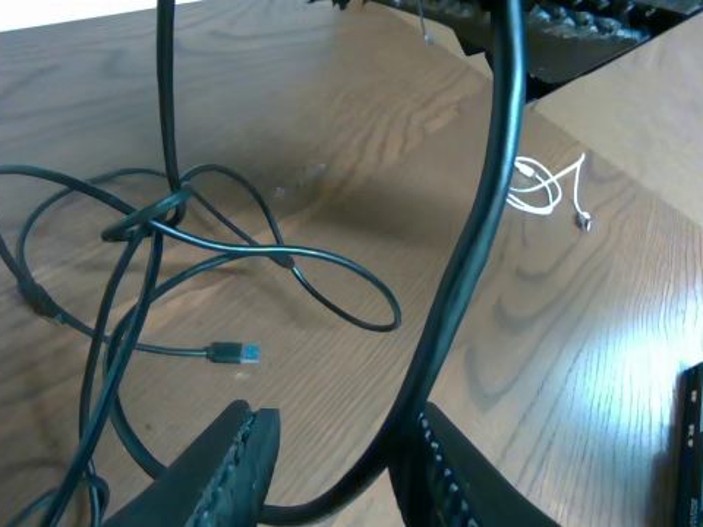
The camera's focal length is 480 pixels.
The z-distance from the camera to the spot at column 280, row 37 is 0.653m.
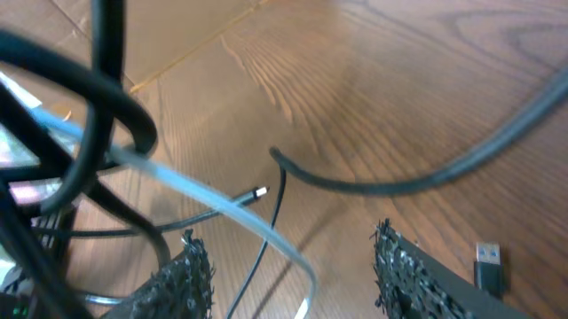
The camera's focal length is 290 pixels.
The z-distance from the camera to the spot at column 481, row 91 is 0.277m.
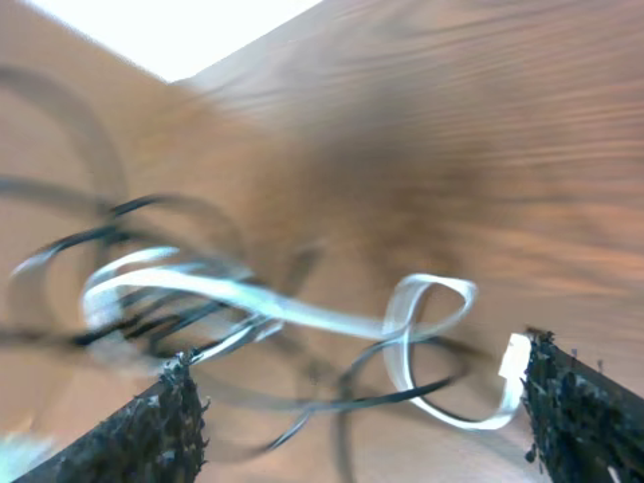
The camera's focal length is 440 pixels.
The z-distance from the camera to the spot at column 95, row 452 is 0.065m.
